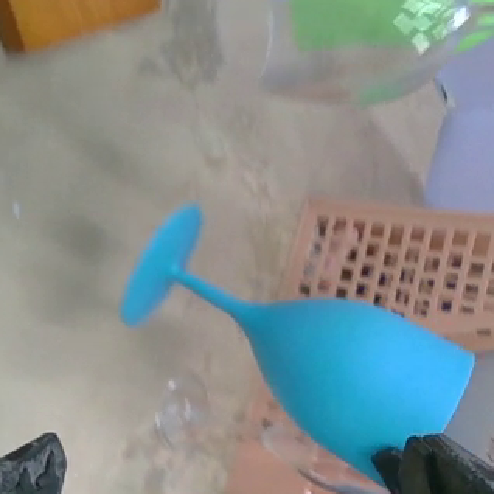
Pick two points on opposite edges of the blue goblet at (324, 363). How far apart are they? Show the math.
Real size ≈ 16.9 cm
Edges: (138, 264), (445, 428)
Size in pixels = √((445 - 138)² + (428 - 264)²) = 348 px
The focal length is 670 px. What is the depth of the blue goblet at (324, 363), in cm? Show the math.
Distance = focal length · real size / size in pixels = 670 · 16.9 / 348 = 32.5 cm
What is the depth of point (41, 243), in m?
0.425
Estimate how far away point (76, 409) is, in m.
0.476
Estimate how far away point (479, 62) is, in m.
0.949
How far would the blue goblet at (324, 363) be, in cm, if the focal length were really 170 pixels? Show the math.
Distance = focal length · real size / size in pixels = 170 · 16.9 / 348 = 8.3 cm
